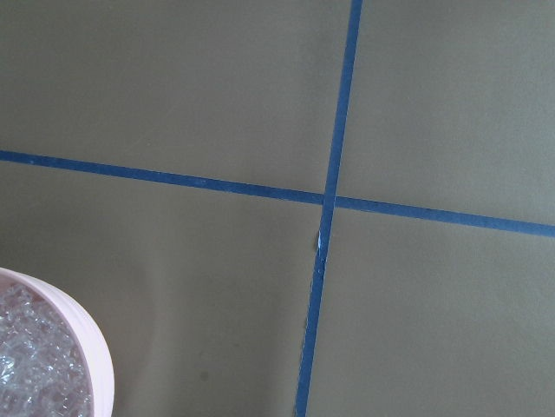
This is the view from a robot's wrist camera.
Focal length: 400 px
1. depth of the spot at (74,387)
0.318 meters
2. Based on this photo, what's the distance between the spot at (351,155) and the spot at (74,387)?
0.304 meters
3. The spot at (120,287) is how far from the camera?
0.368 meters
4. Quick one: depth of the spot at (368,367)?
0.345 meters
5. Give the depth of the spot at (254,98) relative to the camera.
0.385 meters
